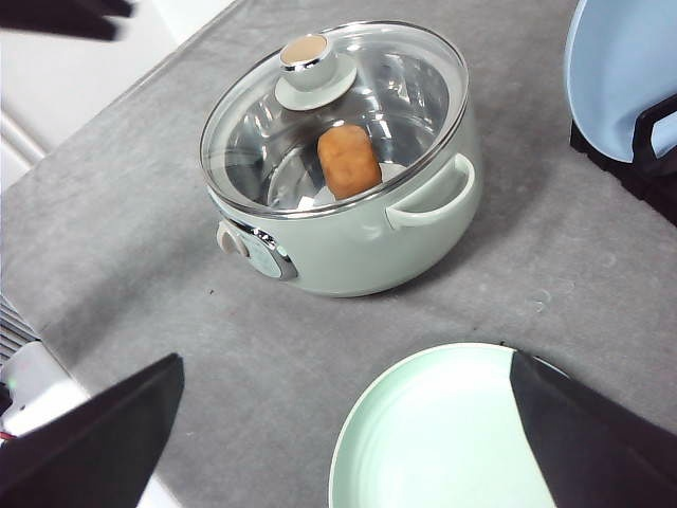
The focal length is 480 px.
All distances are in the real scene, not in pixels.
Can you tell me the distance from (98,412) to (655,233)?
44.3cm

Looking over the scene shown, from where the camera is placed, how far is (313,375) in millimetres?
421

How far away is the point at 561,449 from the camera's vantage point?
3.61 inches

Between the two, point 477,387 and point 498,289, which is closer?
point 477,387

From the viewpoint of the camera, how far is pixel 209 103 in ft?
2.411

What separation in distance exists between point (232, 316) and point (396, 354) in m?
0.177

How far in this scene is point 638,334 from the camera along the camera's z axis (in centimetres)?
36.4

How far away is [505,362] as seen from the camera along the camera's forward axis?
357mm

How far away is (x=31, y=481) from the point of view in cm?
7.1

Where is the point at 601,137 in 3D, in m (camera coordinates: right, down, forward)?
(0.220, -0.100, 0.417)

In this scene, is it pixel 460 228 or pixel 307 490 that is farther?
pixel 460 228

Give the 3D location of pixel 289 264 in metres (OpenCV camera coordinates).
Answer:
(-0.049, 0.010, 0.398)

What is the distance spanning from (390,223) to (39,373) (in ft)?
1.393

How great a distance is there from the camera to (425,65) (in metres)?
0.429

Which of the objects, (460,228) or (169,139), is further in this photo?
(169,139)

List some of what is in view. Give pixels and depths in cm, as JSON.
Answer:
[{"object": "green plate", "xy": [445, 434], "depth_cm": 35.5}, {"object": "orange-brown potato", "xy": [348, 159], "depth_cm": 42.7}]

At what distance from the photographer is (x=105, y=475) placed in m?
0.080

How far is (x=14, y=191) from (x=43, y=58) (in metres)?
0.748
